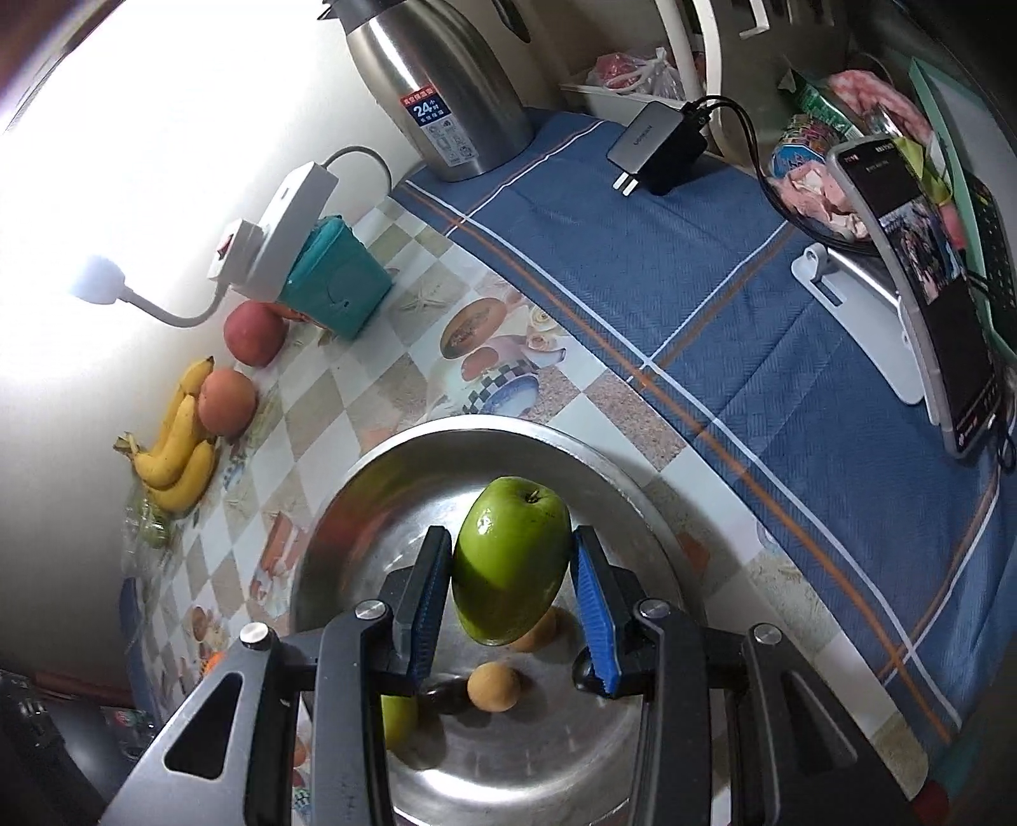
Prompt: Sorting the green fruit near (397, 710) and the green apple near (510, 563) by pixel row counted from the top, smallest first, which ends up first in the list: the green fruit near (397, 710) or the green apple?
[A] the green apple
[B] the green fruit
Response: A

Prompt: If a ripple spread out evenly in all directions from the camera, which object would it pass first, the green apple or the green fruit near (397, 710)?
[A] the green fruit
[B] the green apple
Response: B

